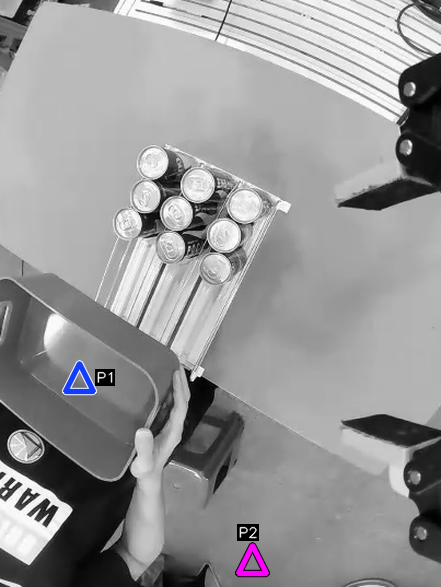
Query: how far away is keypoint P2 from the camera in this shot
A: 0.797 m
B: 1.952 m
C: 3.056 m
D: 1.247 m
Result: B
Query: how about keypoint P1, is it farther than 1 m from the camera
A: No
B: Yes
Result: A
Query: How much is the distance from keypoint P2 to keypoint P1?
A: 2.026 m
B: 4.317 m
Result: A
